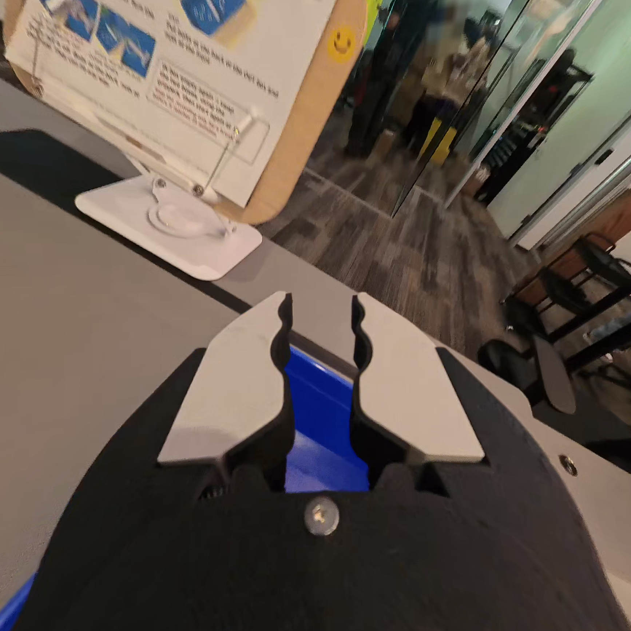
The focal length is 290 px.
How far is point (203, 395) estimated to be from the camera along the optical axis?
79 mm

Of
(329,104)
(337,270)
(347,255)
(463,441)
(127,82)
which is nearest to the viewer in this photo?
(463,441)

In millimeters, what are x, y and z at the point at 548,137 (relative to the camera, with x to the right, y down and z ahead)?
(2905, -2231, 3511)

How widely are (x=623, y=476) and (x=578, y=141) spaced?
4.050 metres

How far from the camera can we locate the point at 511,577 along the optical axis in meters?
0.043

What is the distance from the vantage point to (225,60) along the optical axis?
0.884ft

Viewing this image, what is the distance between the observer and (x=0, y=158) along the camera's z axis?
0.413 metres

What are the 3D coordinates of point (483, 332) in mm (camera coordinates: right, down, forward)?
(1146, 109, 1962)

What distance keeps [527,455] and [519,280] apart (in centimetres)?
347.5

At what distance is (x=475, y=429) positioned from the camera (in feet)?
0.224

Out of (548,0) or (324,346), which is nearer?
(324,346)

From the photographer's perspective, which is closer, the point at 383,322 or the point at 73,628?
the point at 73,628

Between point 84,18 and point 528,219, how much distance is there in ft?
13.981

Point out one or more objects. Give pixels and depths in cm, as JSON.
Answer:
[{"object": "wooden board", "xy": [311, 120], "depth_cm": 27.4}, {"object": "white stand", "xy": [166, 226], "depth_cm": 43.8}]

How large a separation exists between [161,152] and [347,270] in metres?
1.582

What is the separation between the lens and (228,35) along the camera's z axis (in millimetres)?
262

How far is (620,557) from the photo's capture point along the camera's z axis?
412 mm

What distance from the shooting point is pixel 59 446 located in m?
0.247
